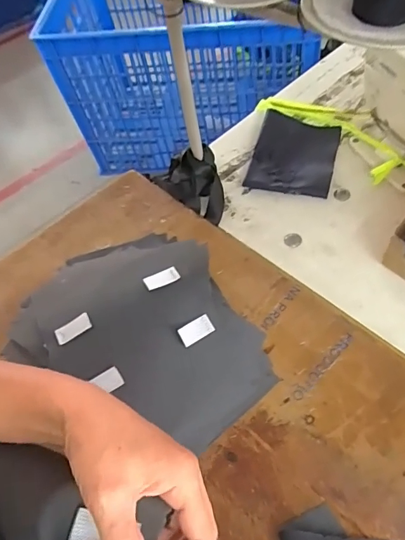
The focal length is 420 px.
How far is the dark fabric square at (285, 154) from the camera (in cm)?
66.4
